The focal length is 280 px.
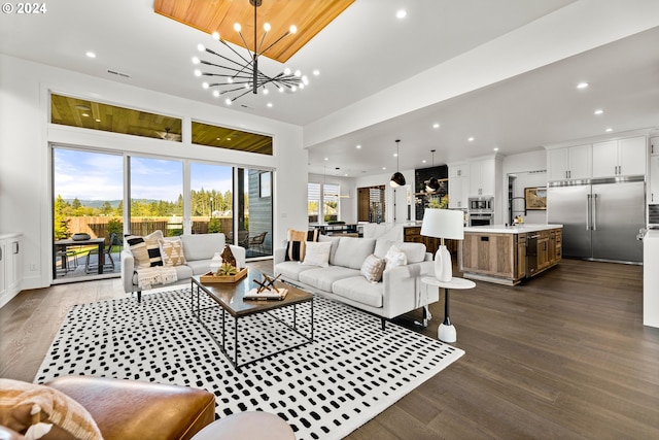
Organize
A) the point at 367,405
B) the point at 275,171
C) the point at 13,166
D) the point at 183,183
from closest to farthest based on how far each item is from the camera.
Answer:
the point at 367,405 → the point at 13,166 → the point at 183,183 → the point at 275,171

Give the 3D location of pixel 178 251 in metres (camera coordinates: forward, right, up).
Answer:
(4.12, -2.20, -0.47)

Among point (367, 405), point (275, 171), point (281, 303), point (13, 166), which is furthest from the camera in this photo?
point (275, 171)

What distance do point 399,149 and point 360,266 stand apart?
4.99 metres

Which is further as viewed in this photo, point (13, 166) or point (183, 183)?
point (183, 183)

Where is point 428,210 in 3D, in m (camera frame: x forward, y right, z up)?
(2.71, 0.95, 0.09)

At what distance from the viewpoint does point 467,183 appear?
8719 mm

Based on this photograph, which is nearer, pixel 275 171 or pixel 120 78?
pixel 120 78

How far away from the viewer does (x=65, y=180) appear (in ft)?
15.4

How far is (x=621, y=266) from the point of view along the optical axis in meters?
5.98

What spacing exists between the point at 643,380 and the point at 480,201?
7.02 metres

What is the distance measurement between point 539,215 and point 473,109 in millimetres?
5066

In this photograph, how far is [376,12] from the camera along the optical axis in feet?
9.75

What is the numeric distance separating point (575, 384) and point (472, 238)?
11.2 ft

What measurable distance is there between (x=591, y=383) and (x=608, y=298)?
9.02ft

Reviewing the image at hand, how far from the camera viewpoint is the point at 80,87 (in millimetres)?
4496

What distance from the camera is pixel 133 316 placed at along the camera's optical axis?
10.3 feet

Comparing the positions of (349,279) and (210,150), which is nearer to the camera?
(349,279)

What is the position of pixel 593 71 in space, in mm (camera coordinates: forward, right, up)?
(3471, 3247, 1823)

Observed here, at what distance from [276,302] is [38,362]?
188 cm

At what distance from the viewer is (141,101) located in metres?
5.00

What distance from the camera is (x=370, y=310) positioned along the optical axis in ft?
9.46

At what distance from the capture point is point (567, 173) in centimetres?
697
